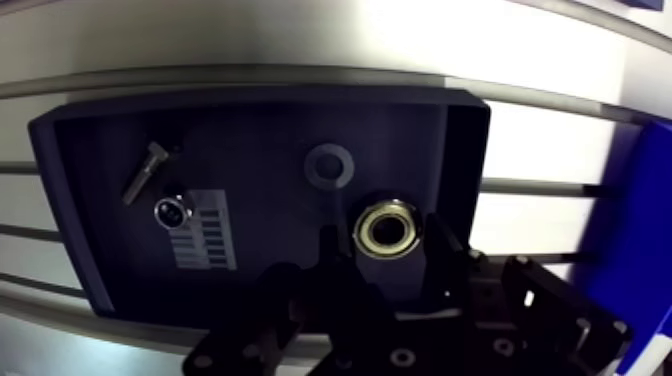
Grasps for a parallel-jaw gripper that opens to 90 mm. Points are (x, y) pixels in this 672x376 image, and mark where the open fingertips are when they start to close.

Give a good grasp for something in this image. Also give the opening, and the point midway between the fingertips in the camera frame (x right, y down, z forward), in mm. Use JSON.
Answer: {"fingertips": [[153, 221], [201, 186]], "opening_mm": 37, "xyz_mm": [-74, 6, 186]}

